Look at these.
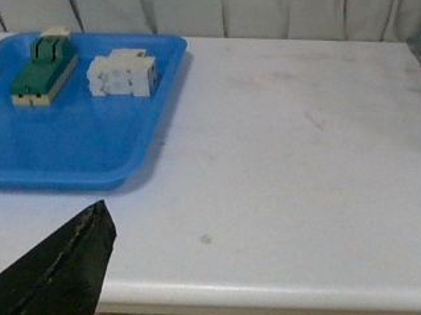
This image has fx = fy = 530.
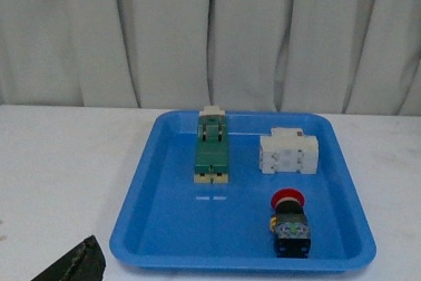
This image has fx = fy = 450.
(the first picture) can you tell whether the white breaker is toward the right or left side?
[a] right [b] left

b

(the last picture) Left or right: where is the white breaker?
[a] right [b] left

a

